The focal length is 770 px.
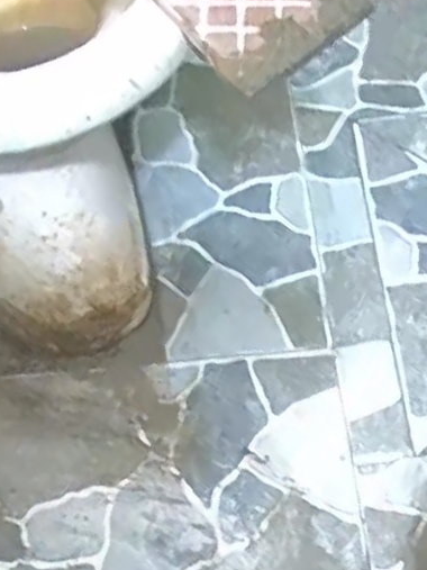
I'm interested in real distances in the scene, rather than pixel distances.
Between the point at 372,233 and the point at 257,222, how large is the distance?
107mm

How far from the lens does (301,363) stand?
0.66m

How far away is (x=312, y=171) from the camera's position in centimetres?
75.0

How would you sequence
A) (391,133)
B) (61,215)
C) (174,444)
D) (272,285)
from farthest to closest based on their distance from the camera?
1. (391,133)
2. (272,285)
3. (174,444)
4. (61,215)

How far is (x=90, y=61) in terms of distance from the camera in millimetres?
467

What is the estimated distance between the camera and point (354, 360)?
662 millimetres

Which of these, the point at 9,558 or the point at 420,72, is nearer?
the point at 9,558

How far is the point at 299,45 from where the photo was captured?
45.3 cm

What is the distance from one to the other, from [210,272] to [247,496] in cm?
20.5

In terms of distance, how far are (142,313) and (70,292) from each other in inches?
3.29

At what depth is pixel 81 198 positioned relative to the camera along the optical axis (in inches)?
22.49

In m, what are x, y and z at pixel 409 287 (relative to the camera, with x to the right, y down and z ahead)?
(0.177, 0.003, 0.695)

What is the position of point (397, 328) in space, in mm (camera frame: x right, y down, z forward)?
(162, 39, 674)

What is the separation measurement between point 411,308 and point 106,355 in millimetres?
273

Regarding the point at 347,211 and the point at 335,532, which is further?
the point at 347,211

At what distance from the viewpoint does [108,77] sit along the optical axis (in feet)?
1.52

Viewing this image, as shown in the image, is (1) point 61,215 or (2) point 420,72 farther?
(2) point 420,72

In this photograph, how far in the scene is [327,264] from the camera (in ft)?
2.32

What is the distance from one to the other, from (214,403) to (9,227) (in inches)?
8.69

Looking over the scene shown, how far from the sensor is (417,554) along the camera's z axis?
59.1 centimetres

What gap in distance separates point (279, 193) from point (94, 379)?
24.9cm

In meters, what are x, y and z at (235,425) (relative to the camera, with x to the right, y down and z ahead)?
(0.018, 0.118, 0.634)

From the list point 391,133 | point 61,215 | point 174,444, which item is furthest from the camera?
point 391,133
